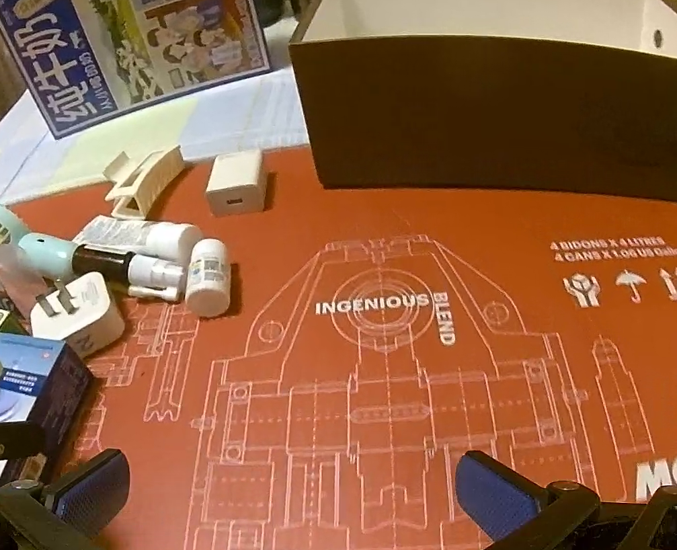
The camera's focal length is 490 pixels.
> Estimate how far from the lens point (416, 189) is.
0.370 m.
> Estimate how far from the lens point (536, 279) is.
0.296 m.
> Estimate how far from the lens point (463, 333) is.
0.276 m.
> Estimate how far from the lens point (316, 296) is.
0.309 m.
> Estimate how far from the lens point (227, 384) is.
0.271 m.
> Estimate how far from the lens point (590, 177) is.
0.335 m.
